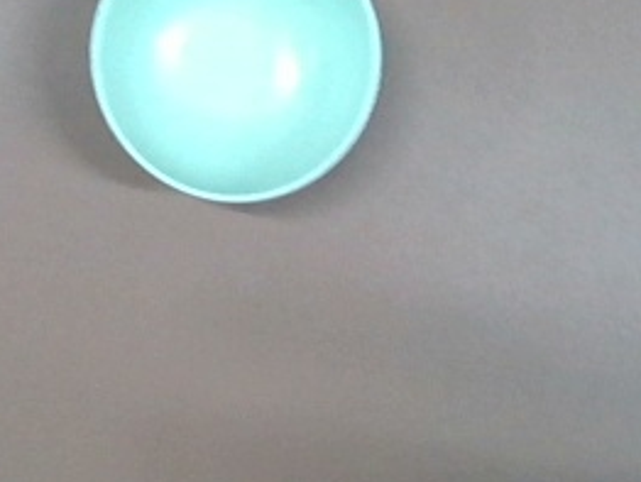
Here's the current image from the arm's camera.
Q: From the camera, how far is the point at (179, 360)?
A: Around 50.4 cm.
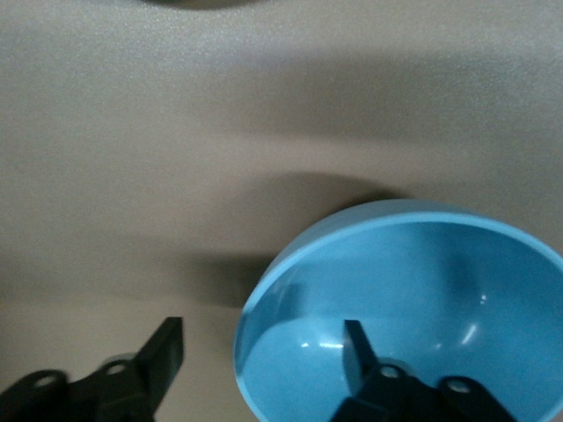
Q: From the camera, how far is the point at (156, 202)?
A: Around 17.0 cm.
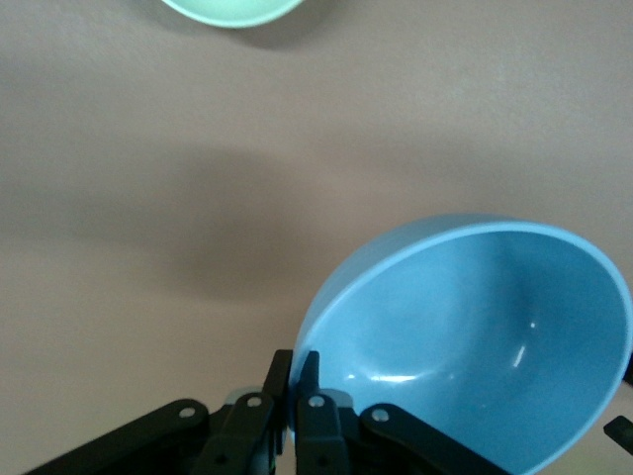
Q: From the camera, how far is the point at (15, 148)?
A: Around 29.7 cm.
